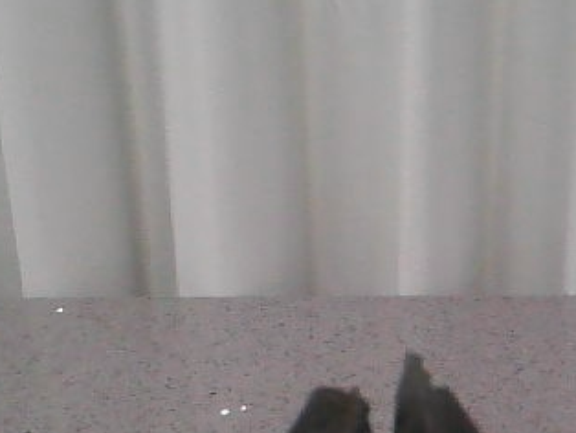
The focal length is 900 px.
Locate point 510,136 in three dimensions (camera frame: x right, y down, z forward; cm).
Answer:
(17.3, -6.2, 68.8)

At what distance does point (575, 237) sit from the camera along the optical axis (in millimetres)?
693

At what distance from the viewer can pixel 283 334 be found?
66.9 centimetres

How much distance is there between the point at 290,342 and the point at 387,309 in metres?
0.09

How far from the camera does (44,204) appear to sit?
0.74 metres

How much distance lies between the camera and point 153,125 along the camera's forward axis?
72.0 centimetres

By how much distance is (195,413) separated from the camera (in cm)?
56.5

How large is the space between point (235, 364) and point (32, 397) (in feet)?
0.43

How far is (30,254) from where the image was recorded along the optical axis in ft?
2.46

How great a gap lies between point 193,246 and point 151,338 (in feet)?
0.29

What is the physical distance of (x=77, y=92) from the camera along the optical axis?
0.72 m

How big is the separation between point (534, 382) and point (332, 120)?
25.7 cm

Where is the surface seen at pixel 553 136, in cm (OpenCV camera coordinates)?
(20.3, -6.2, 67.6)

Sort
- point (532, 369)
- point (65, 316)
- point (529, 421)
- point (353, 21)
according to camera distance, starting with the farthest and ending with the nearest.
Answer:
point (65, 316)
point (353, 21)
point (532, 369)
point (529, 421)

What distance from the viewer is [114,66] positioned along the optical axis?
0.72m

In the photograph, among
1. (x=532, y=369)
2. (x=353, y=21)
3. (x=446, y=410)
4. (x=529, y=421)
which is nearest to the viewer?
(x=446, y=410)

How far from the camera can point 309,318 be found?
69.1 centimetres

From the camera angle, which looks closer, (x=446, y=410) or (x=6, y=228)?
(x=446, y=410)

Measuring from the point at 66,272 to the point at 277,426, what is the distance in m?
0.29

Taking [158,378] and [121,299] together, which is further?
[121,299]

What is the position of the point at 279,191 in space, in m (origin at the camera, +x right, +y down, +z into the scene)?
(-0.006, -0.020, 0.721)

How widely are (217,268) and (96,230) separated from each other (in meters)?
0.10

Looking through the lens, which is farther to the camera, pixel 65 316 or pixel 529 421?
pixel 65 316
